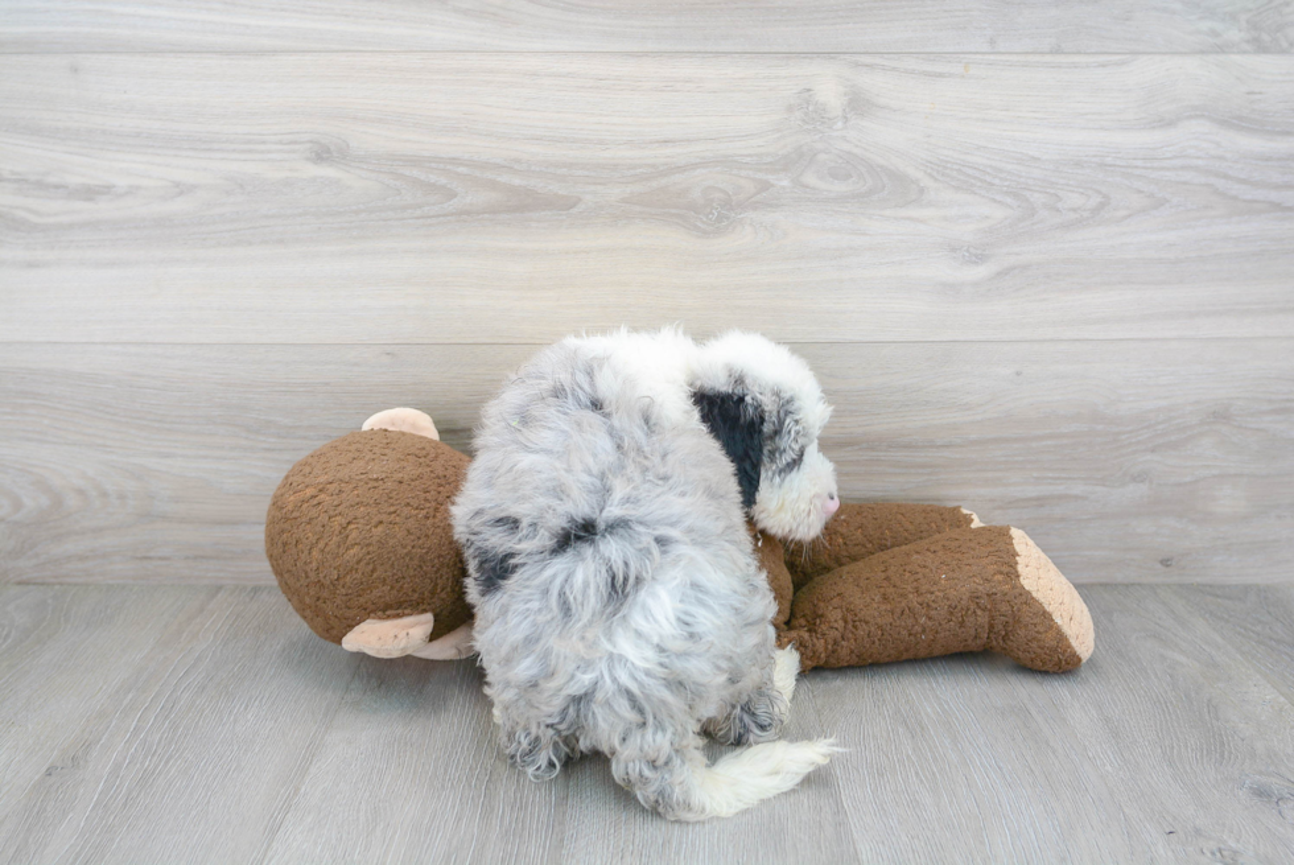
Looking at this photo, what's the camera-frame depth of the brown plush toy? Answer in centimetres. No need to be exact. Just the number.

68

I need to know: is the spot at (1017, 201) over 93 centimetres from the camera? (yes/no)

No

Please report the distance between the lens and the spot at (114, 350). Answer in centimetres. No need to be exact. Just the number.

72

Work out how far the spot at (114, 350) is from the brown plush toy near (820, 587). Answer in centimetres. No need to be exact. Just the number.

48

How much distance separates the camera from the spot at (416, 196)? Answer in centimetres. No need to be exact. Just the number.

69

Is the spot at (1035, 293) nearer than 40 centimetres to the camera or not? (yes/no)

No

